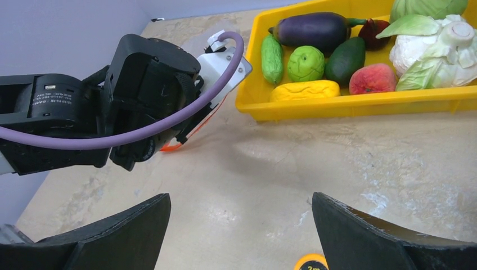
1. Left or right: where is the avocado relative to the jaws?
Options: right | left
right
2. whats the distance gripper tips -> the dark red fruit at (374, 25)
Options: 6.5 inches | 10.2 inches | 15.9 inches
15.9 inches
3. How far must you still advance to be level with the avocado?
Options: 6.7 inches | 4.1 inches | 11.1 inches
11.1 inches
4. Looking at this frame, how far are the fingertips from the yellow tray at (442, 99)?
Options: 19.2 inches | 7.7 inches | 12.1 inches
12.1 inches
